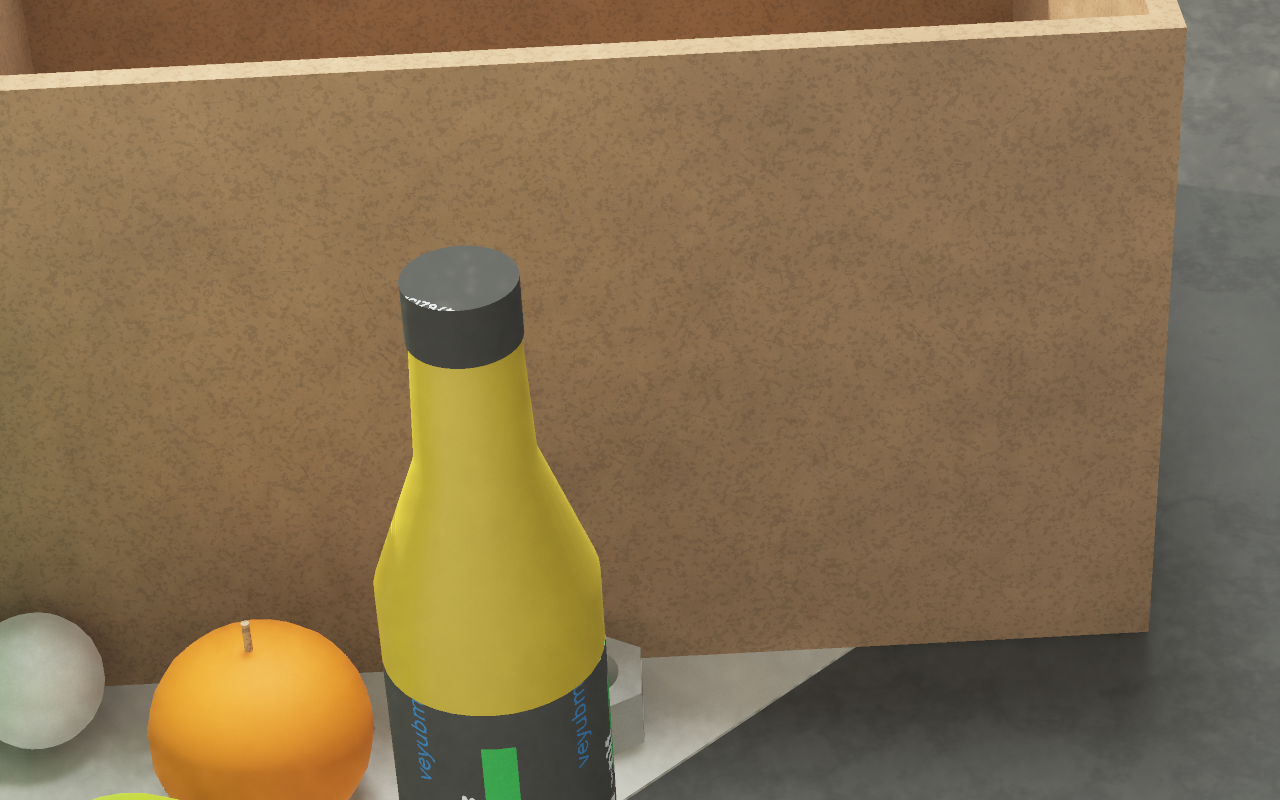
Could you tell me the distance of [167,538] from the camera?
0.954 metres

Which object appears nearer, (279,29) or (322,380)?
(322,380)

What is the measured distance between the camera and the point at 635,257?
0.899 m

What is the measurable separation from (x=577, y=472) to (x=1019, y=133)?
0.175 m

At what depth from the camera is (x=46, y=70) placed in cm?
118.6

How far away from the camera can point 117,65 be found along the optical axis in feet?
3.890

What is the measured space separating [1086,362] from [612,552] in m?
0.161

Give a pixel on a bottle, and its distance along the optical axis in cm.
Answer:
[486, 564], 77.1 cm

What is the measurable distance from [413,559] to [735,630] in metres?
0.224

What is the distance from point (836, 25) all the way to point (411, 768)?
46.4 centimetres

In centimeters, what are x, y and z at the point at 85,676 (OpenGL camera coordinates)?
(-17.2, -8.6, -94.6)

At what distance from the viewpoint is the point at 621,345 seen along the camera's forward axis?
91.7 centimetres

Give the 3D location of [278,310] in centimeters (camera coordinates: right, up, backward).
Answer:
(-10.8, 2.7, -90.6)

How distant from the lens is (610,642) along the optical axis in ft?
3.154

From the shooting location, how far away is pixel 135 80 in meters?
0.863

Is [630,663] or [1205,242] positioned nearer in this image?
[630,663]

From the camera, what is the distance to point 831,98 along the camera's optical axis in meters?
0.870
